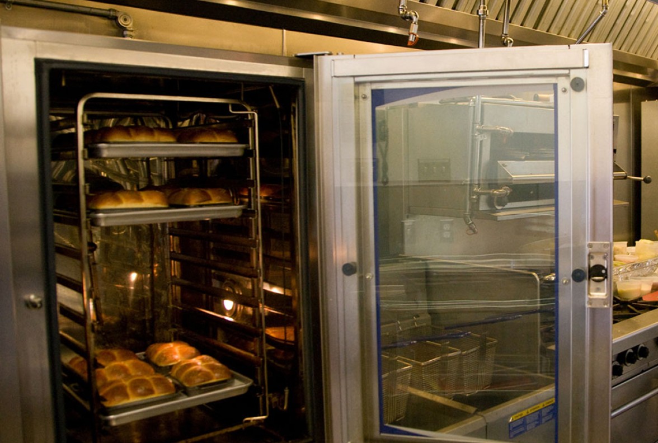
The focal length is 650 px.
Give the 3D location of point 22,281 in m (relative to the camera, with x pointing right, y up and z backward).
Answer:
(-0.72, -0.14, -1.53)

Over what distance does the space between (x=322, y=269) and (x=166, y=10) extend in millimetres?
995

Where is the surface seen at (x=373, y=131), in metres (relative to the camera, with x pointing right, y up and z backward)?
(0.13, 0.27, -1.96)

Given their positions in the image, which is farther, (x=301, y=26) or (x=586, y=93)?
(x=301, y=26)

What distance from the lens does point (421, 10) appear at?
2.62 meters

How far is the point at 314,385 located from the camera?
6.60 ft

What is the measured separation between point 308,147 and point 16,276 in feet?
2.86

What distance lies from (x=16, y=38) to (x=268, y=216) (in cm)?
104

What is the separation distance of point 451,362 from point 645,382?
117 centimetres

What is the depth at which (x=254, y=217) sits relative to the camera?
2.12 m

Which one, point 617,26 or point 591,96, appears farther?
point 617,26

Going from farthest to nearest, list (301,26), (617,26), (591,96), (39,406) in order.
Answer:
(617,26) > (301,26) > (591,96) > (39,406)

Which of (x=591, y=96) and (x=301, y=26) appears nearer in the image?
(x=591, y=96)

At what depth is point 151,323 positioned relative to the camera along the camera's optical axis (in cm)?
247

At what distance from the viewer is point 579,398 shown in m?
1.99

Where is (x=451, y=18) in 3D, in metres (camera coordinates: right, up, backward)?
(0.52, 0.85, -2.75)

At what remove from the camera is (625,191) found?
13.9 feet

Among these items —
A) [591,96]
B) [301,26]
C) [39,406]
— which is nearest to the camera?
[39,406]

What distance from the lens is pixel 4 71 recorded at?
147 cm

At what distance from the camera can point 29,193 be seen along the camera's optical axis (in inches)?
60.0

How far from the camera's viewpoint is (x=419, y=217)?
2033 mm

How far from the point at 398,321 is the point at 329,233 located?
0.37m

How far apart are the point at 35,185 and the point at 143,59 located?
0.42 meters
